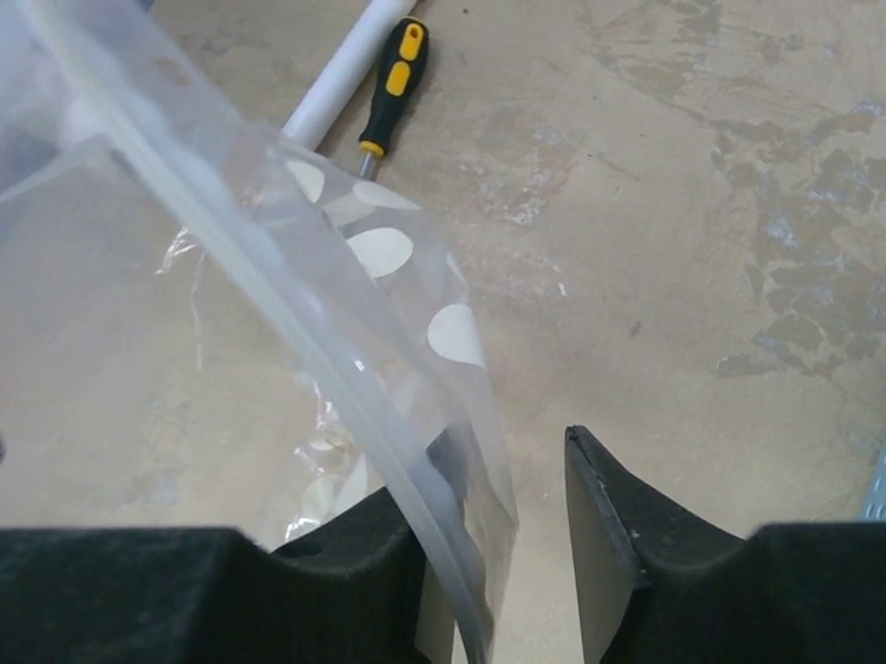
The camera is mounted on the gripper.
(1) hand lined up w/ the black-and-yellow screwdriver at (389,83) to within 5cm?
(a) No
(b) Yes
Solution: a
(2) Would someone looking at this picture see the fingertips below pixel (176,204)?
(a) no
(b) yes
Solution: b
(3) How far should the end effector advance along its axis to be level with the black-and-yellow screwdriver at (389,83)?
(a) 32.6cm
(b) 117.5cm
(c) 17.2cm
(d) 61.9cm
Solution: a
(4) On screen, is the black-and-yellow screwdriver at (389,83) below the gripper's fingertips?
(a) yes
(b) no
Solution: b
